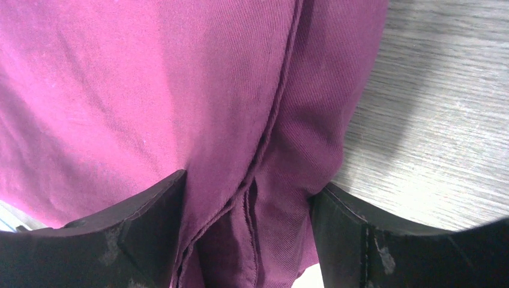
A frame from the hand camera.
<question>How long is a straight line from the fingertips to the purple cloth @ x=154, y=87 in cm?</question>
<answer>About 7.5 cm</answer>
